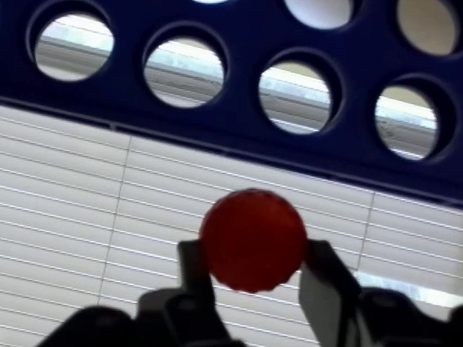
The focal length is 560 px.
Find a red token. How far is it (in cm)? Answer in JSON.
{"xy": [252, 228], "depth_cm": 16.2}
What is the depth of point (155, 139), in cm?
17.2
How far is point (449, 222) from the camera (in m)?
0.753
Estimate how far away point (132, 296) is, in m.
0.716
